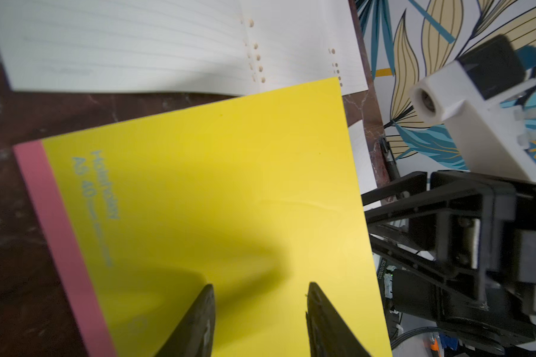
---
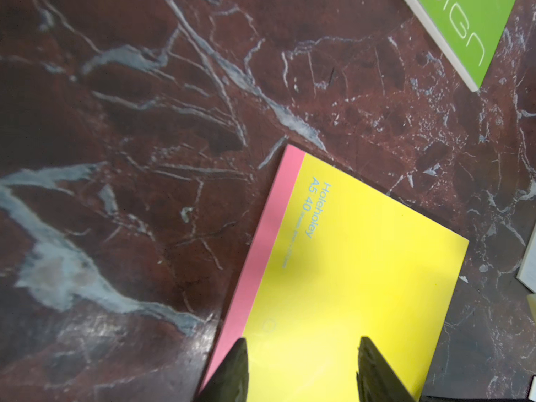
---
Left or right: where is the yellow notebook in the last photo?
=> right
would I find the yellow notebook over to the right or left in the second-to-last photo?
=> left
